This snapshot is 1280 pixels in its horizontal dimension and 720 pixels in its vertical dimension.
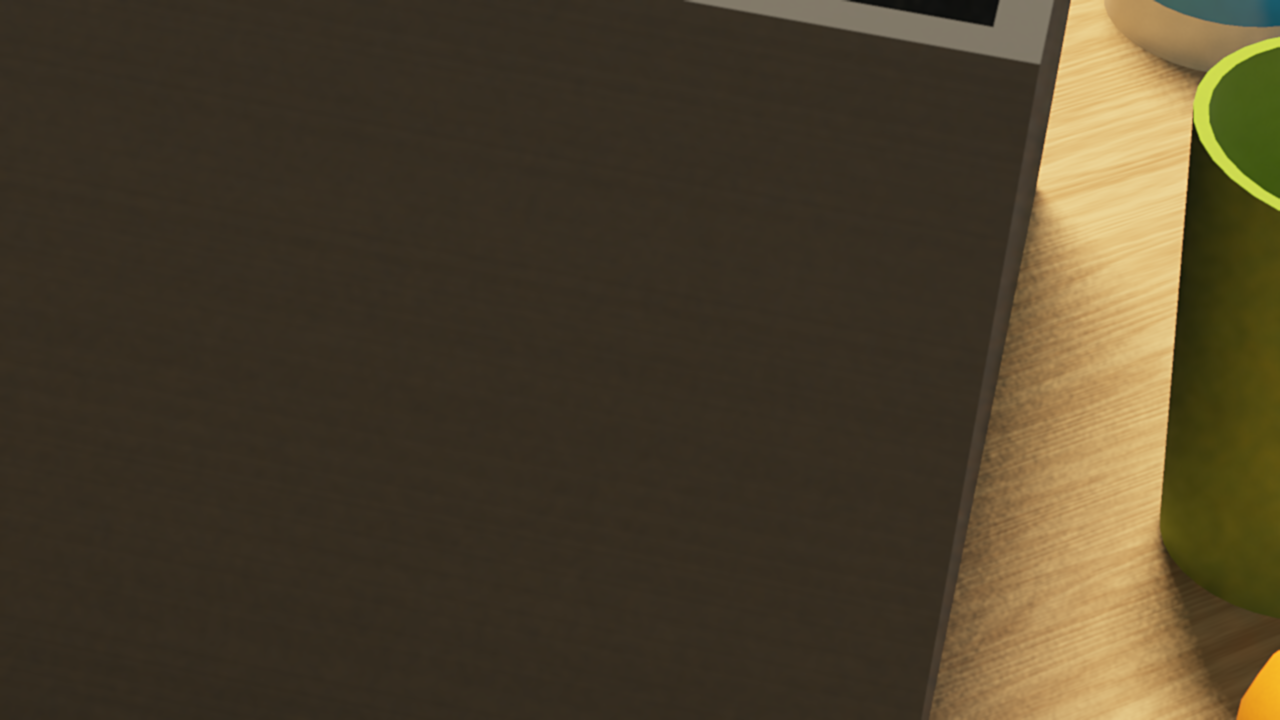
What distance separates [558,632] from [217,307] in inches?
3.16

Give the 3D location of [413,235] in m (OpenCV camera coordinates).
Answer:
(-0.035, -0.019, 0.550)

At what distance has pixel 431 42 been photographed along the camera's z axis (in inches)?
20.79

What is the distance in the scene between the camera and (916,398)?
54.9 cm

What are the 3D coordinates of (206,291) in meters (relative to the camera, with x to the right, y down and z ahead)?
(-0.069, -0.011, 0.564)

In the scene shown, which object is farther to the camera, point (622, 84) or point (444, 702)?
point (444, 702)

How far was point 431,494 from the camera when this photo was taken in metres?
0.580

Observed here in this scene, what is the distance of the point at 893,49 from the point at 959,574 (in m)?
0.264

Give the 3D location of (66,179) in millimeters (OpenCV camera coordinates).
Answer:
(-90, -28, 557)

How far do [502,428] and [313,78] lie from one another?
0.224 ft

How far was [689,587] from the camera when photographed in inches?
22.85

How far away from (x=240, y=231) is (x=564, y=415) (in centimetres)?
5.9

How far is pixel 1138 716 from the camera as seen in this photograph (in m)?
0.728

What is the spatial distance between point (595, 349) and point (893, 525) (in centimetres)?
5.5

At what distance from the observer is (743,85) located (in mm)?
521

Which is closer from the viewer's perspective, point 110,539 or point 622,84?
point 622,84

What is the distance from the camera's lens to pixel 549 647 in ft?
1.950

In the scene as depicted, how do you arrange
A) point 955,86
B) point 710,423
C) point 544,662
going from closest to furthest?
point 955,86
point 710,423
point 544,662

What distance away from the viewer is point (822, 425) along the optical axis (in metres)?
0.555

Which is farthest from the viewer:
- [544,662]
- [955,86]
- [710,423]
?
[544,662]

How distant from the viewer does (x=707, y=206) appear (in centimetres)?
53.5

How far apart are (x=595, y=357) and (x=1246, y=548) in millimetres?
236
